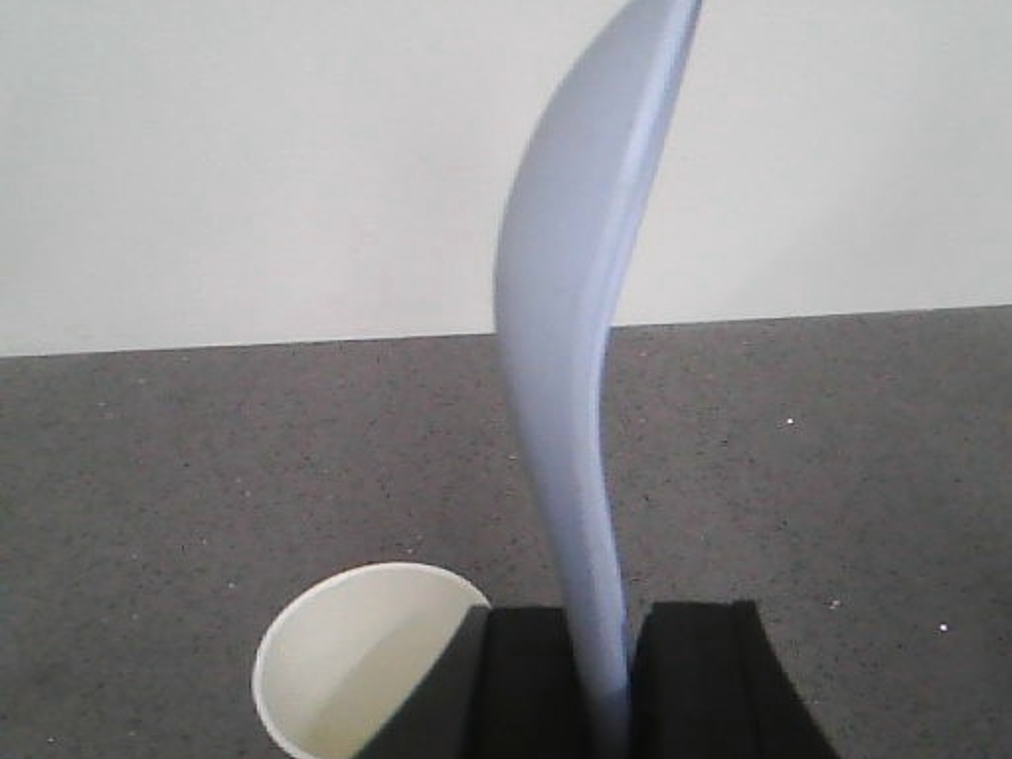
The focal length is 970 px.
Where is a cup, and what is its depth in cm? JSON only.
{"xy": [348, 649], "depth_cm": 40.7}
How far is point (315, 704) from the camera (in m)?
0.393
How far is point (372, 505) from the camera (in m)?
0.593
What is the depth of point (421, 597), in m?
0.405
